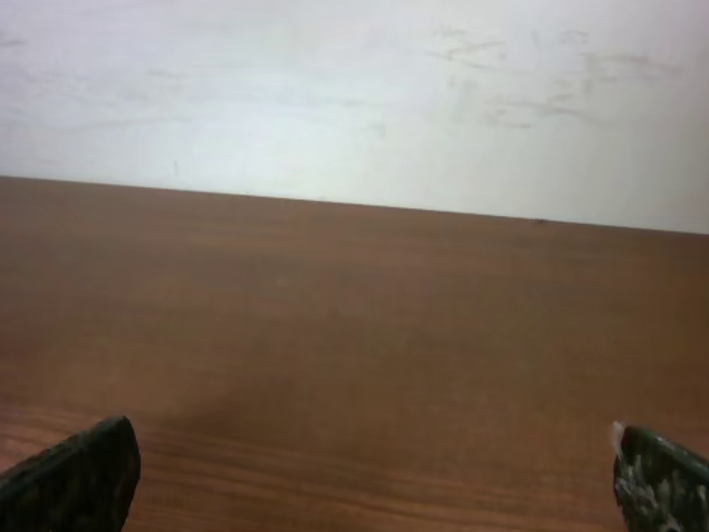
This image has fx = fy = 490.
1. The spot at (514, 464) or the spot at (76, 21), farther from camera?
the spot at (76, 21)
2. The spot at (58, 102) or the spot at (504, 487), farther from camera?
the spot at (58, 102)
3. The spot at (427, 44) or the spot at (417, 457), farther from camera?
the spot at (427, 44)
